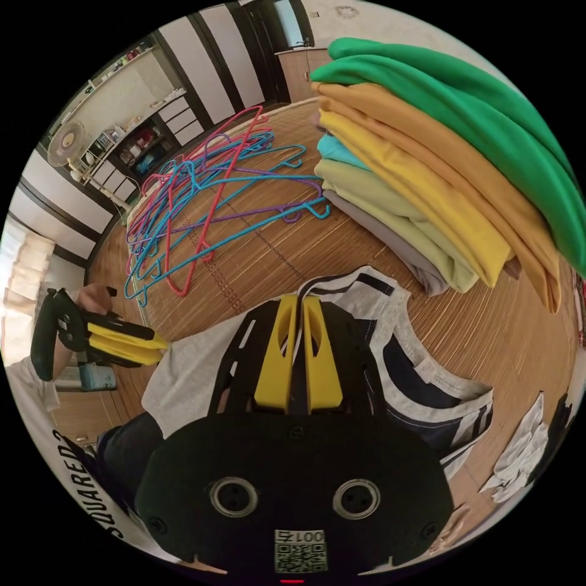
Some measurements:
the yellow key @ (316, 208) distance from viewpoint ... Not in the image.
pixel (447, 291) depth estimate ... 7 inches.
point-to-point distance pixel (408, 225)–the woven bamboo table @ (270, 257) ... 7 inches.
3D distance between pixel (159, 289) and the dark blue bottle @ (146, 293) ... No dark blue bottle visible.
